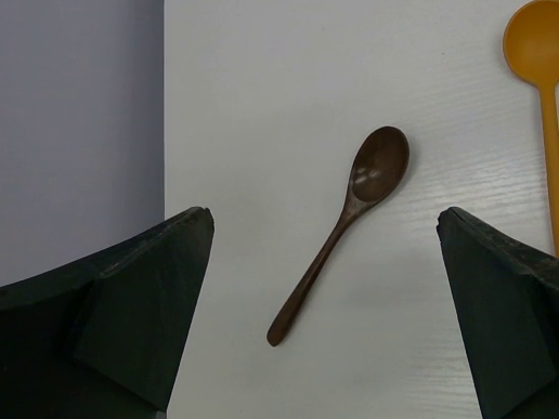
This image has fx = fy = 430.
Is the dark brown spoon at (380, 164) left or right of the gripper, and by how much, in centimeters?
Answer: Just about 3.1 cm to the right.
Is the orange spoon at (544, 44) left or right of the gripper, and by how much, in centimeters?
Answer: Just about 11.8 cm to the right.
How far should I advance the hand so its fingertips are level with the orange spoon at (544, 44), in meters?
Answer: The orange spoon at (544, 44) is 0.114 m ahead.
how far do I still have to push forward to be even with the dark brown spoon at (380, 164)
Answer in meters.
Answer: 0.077 m from the fingertips.
